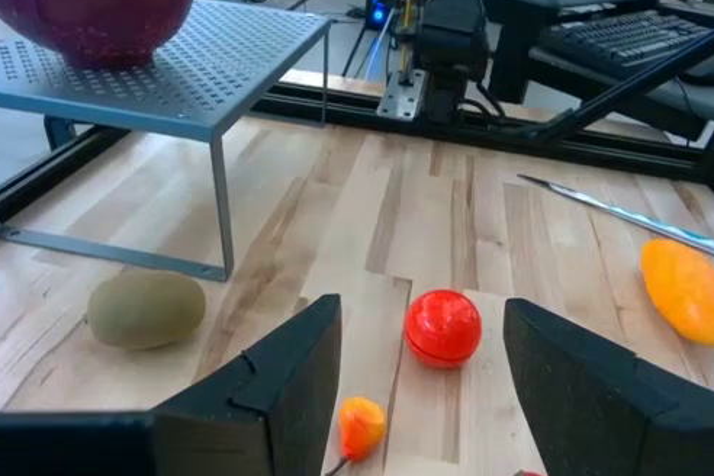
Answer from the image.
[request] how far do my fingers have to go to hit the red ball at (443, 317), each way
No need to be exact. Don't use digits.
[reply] right: three centimetres, down: eleven centimetres, forward: eighteen centimetres
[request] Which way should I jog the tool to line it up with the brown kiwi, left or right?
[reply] left
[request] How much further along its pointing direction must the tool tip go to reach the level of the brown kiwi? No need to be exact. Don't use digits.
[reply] sixteen centimetres
